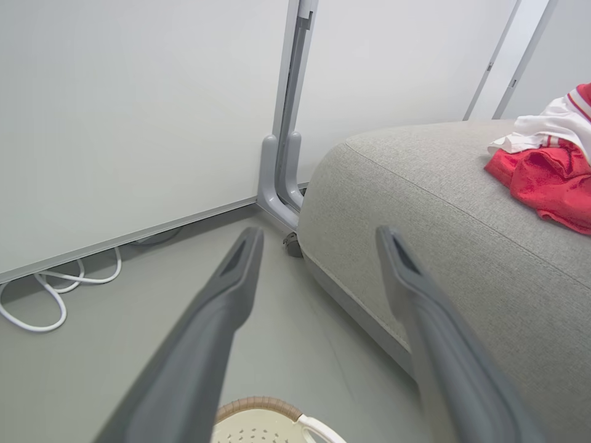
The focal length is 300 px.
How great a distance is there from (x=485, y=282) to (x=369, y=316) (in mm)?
214

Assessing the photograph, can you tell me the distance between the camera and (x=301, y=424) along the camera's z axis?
313 mm

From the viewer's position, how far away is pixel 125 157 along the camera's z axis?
53.1 cm

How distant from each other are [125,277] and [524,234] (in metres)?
0.679

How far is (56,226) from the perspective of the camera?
1.709 ft

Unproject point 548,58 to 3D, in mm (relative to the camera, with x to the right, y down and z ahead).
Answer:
(995, -648, 1034)

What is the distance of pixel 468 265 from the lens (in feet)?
1.090

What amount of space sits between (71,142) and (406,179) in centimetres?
49.2

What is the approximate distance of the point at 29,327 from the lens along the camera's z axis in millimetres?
513

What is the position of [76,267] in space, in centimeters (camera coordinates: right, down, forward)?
(-42.6, 9.1, 62.6)

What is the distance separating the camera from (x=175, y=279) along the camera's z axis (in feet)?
2.113

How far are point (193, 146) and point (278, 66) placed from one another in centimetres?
24.1

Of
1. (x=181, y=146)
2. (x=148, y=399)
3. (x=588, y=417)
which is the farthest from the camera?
(x=181, y=146)

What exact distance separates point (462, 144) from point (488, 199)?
16.8 cm

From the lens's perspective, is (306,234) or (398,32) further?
(398,32)

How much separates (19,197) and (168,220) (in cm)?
24.0

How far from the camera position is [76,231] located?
545mm

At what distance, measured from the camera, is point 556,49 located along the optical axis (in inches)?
39.45

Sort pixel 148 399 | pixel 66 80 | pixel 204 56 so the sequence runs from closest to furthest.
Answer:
pixel 148 399
pixel 66 80
pixel 204 56

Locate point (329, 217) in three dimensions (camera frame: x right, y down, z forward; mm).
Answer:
(59, -7, 504)

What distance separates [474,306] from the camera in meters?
0.331

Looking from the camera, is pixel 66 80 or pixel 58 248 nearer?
pixel 66 80
